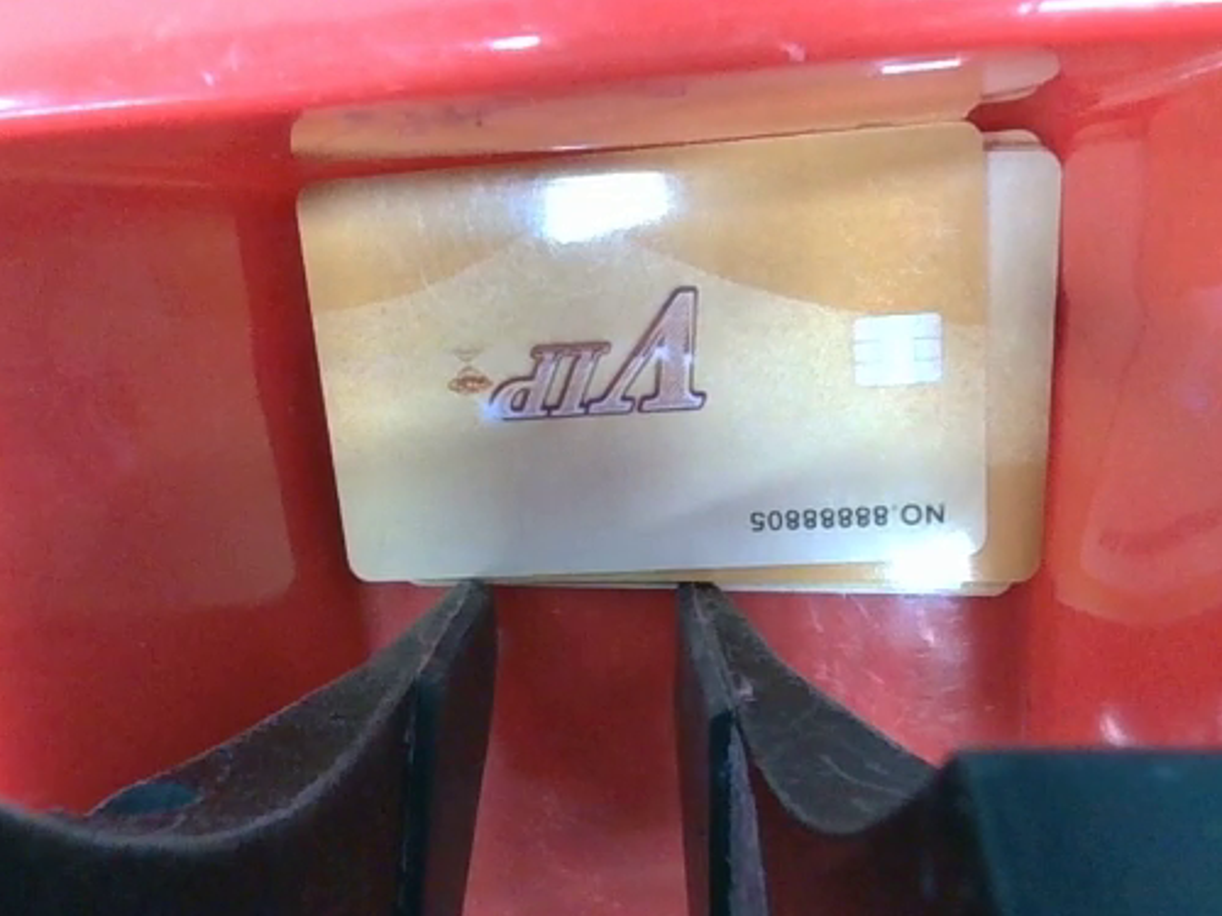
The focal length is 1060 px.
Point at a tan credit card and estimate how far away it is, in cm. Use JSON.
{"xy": [656, 372], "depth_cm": 13.3}
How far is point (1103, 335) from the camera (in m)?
0.12
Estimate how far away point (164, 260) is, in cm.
11.0
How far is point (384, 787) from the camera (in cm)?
8.2
